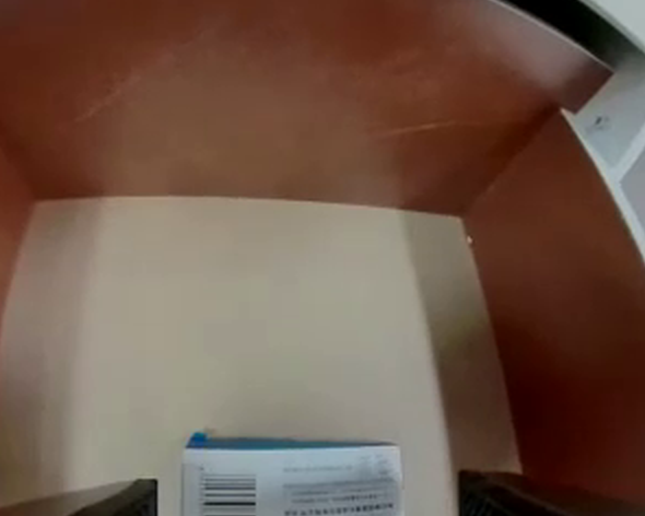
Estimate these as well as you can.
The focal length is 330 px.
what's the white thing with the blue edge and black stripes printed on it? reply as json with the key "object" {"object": "small package"}
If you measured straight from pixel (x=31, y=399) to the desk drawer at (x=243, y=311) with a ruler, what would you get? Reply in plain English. Around 12.4 centimetres.
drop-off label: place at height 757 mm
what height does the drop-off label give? 757 mm
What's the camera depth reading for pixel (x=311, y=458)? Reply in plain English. Estimated at 12.7 centimetres.
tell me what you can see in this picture the camera is looking down into what seems to be an open drawer with reddish-brown sides and a pale bottom. a white package with printed text and a barcode is at the near edge of the view, with dark gripper fingers on either side. the rest of the space looks empty.
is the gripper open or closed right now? it's open
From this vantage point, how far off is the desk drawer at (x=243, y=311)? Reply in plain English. Close to 17.6 centimetres.
